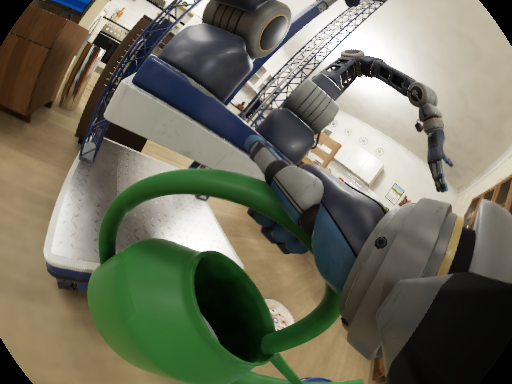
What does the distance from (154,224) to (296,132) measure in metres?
0.454

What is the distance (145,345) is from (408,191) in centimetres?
479.9

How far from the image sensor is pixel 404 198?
302.9 centimetres

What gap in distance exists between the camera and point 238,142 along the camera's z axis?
0.274 meters

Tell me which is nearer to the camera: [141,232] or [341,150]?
[141,232]

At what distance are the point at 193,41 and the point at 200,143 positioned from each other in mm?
147

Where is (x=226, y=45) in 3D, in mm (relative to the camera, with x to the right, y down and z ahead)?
(-39, -192, 174)

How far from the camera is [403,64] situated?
149.3 centimetres

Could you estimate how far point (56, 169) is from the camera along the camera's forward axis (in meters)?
0.390

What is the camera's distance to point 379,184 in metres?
3.624

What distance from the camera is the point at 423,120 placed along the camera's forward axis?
0.282 m

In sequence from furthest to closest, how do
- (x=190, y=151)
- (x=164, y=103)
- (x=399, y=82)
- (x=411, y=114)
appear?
(x=411, y=114), (x=399, y=82), (x=190, y=151), (x=164, y=103)

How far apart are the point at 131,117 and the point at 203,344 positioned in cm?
22.0

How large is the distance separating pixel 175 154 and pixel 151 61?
1520mm

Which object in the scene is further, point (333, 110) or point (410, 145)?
point (410, 145)

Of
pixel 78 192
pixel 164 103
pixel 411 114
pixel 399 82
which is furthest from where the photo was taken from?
pixel 411 114

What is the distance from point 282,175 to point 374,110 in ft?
15.141

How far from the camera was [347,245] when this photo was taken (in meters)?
0.055

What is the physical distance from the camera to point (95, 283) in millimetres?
127

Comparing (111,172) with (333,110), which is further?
(111,172)

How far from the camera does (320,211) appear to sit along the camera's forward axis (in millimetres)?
73

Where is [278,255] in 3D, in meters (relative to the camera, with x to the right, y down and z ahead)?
(0.171, 0.483, 1.283)

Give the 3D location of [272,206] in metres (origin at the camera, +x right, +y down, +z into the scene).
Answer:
(0.009, 0.008, 0.098)
